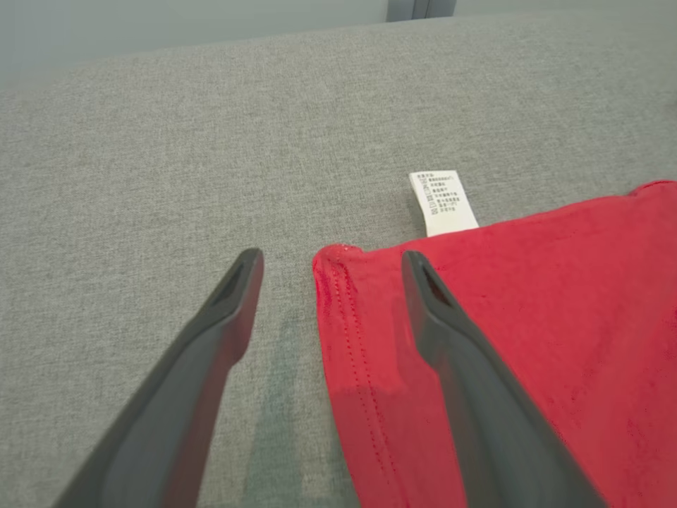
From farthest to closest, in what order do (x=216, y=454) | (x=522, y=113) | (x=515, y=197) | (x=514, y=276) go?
(x=522, y=113) → (x=515, y=197) → (x=514, y=276) → (x=216, y=454)

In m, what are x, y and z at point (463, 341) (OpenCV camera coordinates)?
(0.027, 0.019, 0.075)

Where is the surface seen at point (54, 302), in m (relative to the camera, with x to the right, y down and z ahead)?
(-0.138, 0.024, 0.158)

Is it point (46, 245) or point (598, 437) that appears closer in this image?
point (598, 437)

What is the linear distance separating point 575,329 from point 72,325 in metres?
0.228

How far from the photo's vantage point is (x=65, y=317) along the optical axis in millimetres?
155

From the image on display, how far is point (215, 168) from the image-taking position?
188 mm

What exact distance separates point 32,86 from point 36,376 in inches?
8.51

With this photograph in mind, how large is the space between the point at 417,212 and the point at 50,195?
206 millimetres

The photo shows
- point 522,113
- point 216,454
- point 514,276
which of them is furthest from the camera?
point 522,113

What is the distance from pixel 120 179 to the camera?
0.611 ft

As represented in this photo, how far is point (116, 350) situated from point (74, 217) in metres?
0.082

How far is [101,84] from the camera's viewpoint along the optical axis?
225 millimetres

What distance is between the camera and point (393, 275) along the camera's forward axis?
16.1cm

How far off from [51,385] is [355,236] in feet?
0.506

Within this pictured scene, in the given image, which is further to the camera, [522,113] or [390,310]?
[522,113]

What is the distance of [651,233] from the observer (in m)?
0.168

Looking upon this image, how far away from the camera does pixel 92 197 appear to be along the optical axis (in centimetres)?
18.2

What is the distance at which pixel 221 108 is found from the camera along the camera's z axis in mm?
210

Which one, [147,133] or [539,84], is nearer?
[147,133]

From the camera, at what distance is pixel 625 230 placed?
16.8cm

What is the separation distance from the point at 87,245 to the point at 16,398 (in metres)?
0.076

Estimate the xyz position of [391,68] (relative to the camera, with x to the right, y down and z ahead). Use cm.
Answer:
(3.6, -12.6, 22.9)
